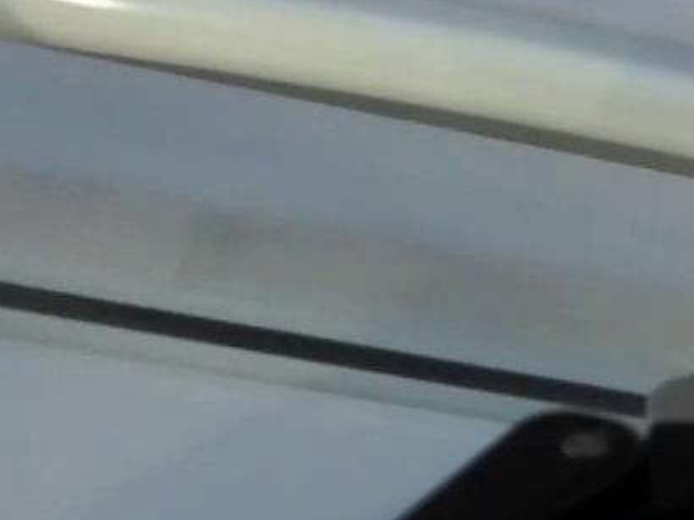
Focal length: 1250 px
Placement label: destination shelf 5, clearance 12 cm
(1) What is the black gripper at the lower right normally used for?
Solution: Grasping and holding objects
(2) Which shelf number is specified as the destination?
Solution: Shelf 5
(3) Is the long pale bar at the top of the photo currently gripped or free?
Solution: Free, not gripped
(4) is the spot at pixel (50, 306) further away than 400 millimetres from cam
Solution: No.
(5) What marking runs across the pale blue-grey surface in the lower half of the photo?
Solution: A long, dark, straight line runs diagonally across it.
